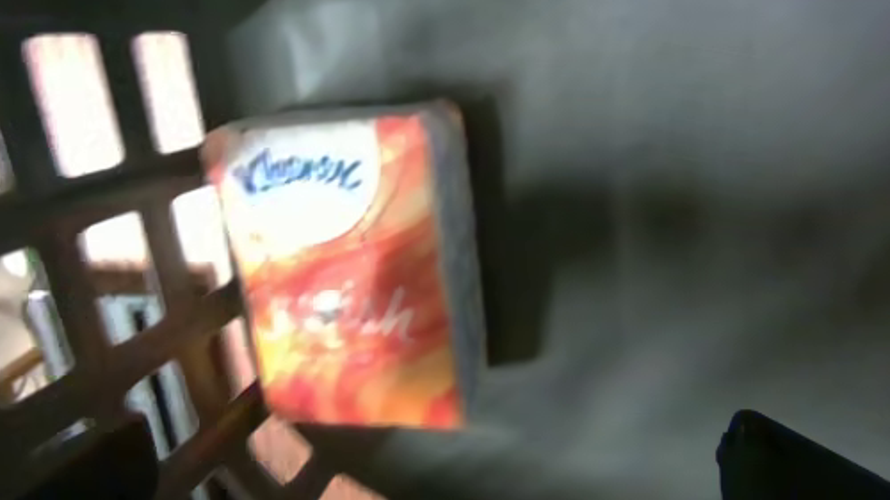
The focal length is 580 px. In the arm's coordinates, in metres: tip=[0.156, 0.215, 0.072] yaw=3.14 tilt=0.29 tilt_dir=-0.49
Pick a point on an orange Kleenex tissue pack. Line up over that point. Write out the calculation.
Orange Kleenex tissue pack: at (356, 267)
Spot straight below the gripper: (467, 345)
Offset right in the image ≈ -0.023 m
Offset up in the image ≈ 0.018 m
Image right, in the arm's axes = (cos(yaw), sin(yaw)) = (cos(3.14), sin(3.14)) = (-1.000, 0.002)
Image up, in the arm's axes = (-sin(yaw), cos(yaw)) = (-0.002, -1.000)
Move = offset right * image right + offset up * image up = -0.023 * (-1.000, 0.002) + 0.018 * (-0.002, -1.000) = (0.023, -0.018) m
Goal = tip + move = (0.156, 0.215) + (0.023, -0.018) = (0.179, 0.197) m
Distance to move = sqrt(0.023^2 + (-0.018)^2) = 0.029 m
Lined up before the move (within 0.02 m)? 0.029 >= 0.02, so no
